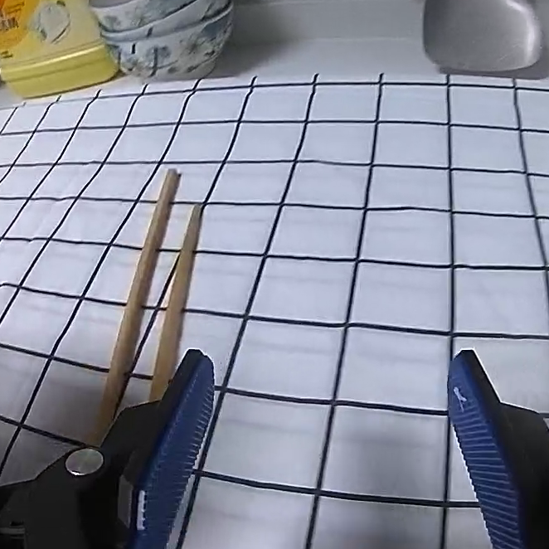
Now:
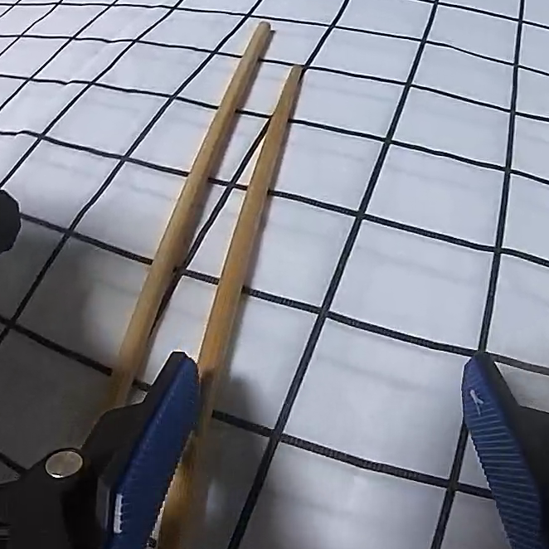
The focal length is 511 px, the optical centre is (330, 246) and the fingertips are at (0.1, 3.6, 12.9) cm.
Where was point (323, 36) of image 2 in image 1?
[217, 172]
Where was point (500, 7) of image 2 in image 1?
[360, 113]
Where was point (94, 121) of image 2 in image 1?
[55, 270]
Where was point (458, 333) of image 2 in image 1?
[323, 391]
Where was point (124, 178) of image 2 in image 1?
[83, 313]
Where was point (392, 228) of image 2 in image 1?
[271, 323]
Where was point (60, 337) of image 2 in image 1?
[55, 430]
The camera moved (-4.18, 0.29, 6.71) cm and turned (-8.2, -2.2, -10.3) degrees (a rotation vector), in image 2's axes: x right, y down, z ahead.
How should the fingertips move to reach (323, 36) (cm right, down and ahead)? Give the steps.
In image 1: (217, 172)
Lens distortion: significant, but it mostly cancels in the depth
With the camera's turn undone = (217, 172) rotated by (8.2, 2.2, 10.3) degrees = (256, 78)
Disparity in x = 256 - 323 = -67 px
Pixels from centre = 256 - 330 = -74 px
Depth = (focal length · move right - pixels from centre · move ahead) / disparity = (511 · (-4.18) - (-74) · 6.71) / (-67) = (-2135.98 - (-496.54)) / (-67) = -1639.44 / (-67) = 24.5 cm
Right of the camera ≈ -0.3 cm
Down from the camera ≈ -10.8 cm
Offset = (right, down, depth) - fingertips = (-0.3, -10.8, 24.5) - (0.1, 3.6, 12.9) = (-0.4, -14.4, 11.6) cm
Between the fingers? no
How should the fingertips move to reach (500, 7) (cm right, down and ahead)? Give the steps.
In image 1: (360, 113)
Lens distortion: too large to triangulate
Depth ≈ 25.0 cm
Right of the camera ≈ 9.4 cm
Down from the camera ≈ -13.3 cm
Offset = (right, down, depth) - fingertips = (9.4, -13.3, 25.0) - (0.1, 3.6, 12.9) = (9.3, -16.9, 12.1) cm
Between the fingers? no
